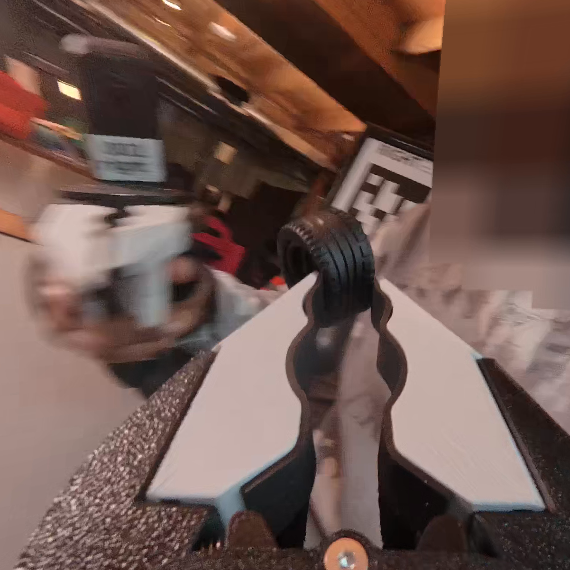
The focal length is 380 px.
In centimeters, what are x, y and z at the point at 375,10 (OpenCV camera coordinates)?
(97.7, -280.9, 408.5)

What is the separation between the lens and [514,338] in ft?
0.737

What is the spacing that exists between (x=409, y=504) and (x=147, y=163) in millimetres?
277

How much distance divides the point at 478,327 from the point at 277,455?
22.4cm

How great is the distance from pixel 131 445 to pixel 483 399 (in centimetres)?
7.1

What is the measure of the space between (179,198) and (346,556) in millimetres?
240

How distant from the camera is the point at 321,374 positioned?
1.259 ft

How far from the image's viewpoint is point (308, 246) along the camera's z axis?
5.26 inches

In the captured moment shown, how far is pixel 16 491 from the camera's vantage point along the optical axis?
0.714 feet

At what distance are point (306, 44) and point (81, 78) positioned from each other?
4.467m

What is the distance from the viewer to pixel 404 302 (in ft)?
0.367

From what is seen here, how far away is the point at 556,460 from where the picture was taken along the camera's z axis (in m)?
0.060

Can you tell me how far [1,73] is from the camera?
2487 millimetres

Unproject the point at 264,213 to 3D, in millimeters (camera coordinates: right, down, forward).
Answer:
(-60, -257, 1473)

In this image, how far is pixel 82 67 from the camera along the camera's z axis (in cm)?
24.7

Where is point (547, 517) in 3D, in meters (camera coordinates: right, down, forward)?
(0.041, 0.037, 0.052)

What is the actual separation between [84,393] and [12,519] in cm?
12.8

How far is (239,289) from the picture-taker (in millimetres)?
389
